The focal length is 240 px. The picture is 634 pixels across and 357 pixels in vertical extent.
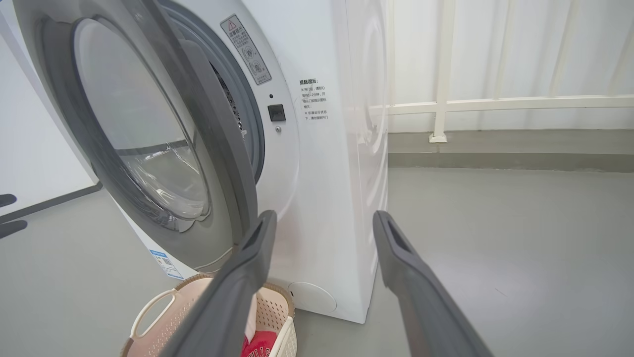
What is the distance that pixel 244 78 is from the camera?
0.318 meters

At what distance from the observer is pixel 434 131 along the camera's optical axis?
3.693ft

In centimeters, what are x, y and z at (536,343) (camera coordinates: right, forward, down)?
(42.6, 44.3, 28.1)

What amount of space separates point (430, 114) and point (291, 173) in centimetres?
106.3

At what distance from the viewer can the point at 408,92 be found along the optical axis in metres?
1.122

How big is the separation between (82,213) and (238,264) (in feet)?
5.832

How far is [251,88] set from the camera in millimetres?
324

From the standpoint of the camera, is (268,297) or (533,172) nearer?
(268,297)

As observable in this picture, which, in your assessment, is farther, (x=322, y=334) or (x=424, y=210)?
(x=424, y=210)

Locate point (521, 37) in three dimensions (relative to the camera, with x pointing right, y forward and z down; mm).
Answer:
(792, 887, -615)

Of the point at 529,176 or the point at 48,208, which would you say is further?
the point at 48,208

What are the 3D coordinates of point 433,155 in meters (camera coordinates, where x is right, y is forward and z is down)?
(0.513, 1.053, -0.183)

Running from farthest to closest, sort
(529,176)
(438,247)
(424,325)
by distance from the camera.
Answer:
1. (529,176)
2. (438,247)
3. (424,325)

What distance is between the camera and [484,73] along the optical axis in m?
0.989

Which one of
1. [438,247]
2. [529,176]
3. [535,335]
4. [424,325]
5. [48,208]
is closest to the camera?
[424,325]

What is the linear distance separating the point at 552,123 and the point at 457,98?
17.56 inches

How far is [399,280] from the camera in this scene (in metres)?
0.079

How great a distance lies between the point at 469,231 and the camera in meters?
0.727

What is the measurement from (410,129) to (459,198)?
0.514 meters

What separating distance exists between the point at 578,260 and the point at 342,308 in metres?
0.610

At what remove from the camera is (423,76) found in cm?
106.9

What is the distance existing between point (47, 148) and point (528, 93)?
256.2cm

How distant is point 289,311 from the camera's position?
1.434 feet
